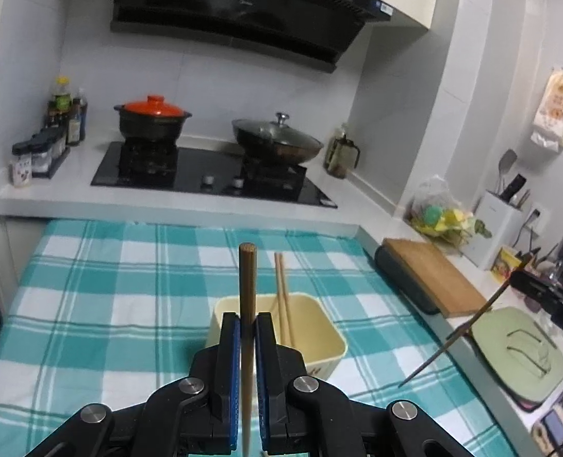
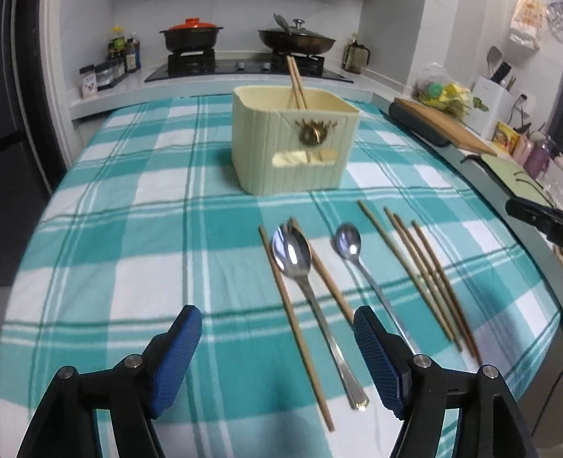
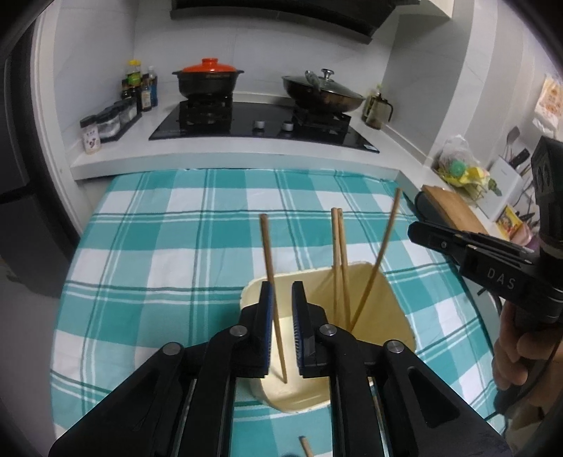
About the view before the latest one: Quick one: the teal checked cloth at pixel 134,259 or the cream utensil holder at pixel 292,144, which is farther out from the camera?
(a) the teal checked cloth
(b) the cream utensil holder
(b) the cream utensil holder
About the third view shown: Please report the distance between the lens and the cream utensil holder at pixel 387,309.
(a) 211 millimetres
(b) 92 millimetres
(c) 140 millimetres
(a) 211 millimetres
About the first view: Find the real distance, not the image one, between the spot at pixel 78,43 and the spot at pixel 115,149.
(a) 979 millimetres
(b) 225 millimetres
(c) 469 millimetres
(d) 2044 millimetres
(c) 469 millimetres
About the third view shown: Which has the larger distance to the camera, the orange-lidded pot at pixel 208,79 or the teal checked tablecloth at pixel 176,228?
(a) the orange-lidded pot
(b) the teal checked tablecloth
(a) the orange-lidded pot
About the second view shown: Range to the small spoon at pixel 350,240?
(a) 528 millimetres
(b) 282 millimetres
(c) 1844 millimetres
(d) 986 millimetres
(b) 282 millimetres
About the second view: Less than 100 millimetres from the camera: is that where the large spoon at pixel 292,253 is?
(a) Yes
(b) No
(b) No
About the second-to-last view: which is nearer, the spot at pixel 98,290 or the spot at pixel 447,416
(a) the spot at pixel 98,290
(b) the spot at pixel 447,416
(b) the spot at pixel 447,416
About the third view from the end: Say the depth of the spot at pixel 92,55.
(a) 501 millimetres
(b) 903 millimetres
(b) 903 millimetres
